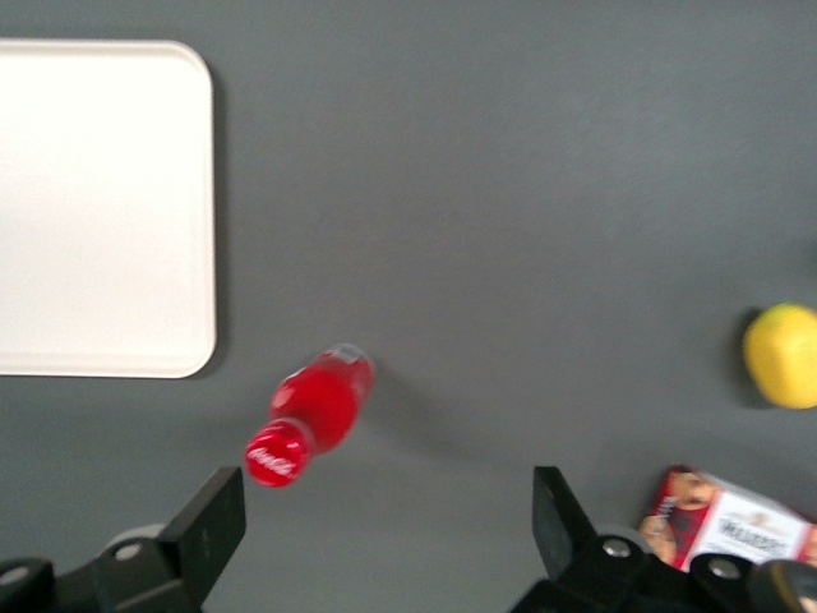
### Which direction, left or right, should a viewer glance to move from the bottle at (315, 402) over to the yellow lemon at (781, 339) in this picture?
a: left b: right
b

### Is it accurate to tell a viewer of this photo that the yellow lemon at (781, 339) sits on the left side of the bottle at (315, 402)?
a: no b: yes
a

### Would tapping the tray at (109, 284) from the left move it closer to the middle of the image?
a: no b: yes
b

